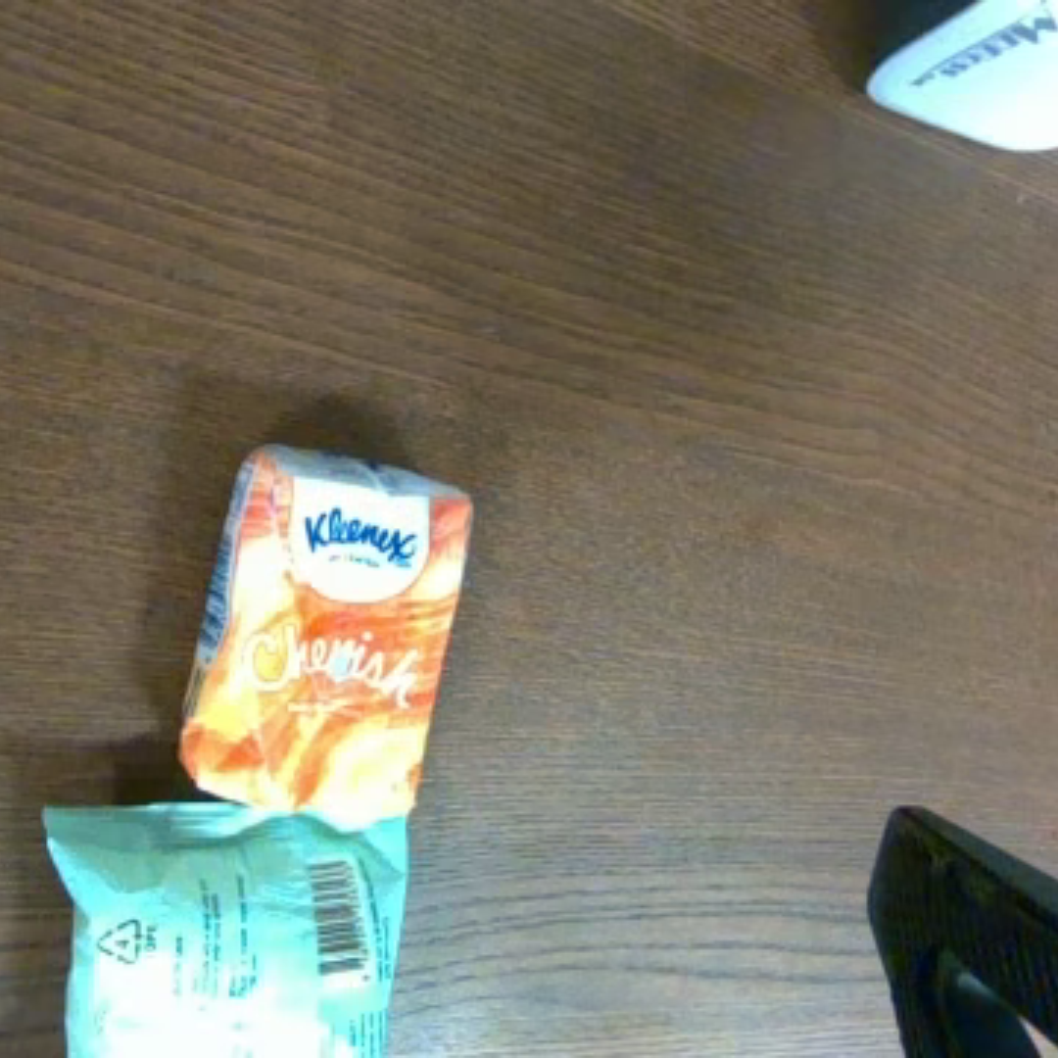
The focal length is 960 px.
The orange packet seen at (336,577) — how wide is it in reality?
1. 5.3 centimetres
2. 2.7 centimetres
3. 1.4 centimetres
1
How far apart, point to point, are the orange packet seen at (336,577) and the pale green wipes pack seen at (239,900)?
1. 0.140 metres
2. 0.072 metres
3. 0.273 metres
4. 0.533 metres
2
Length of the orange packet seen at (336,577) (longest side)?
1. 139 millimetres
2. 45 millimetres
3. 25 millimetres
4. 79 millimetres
4
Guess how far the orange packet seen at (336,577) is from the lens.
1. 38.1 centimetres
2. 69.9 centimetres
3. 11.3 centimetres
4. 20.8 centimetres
4
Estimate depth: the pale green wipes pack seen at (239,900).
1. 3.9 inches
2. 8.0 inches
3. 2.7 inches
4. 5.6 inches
2
